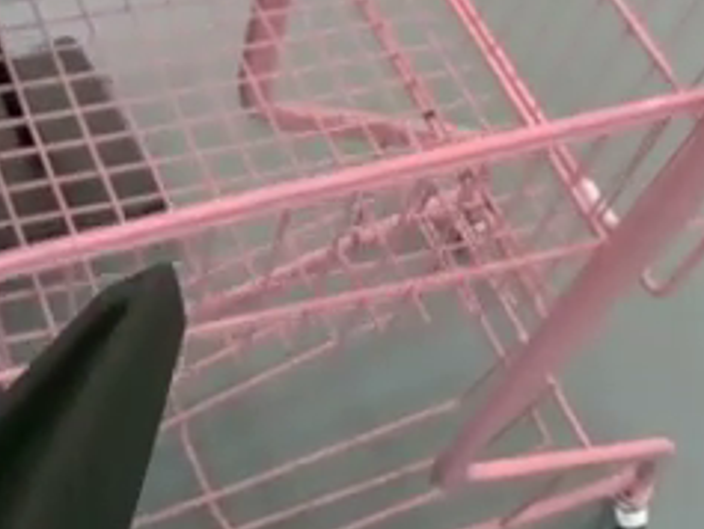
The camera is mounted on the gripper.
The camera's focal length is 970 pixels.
distance from camera to pixel (357, 500): 104.9 centimetres
lens-to-pixel (595, 396) distance: 114.4 centimetres
pixel (343, 485) depth (from camera): 105.6 centimetres
depth at pixel (349, 364): 114.0 centimetres
pixel (319, 444) to pixel (357, 500) dist: 8.1 centimetres
pixel (349, 364) to pixel (298, 420) dist: 9.0 centimetres
lens-to-pixel (319, 444) distance: 109.1 centimetres
pixel (298, 524) range from camera: 102.8 centimetres
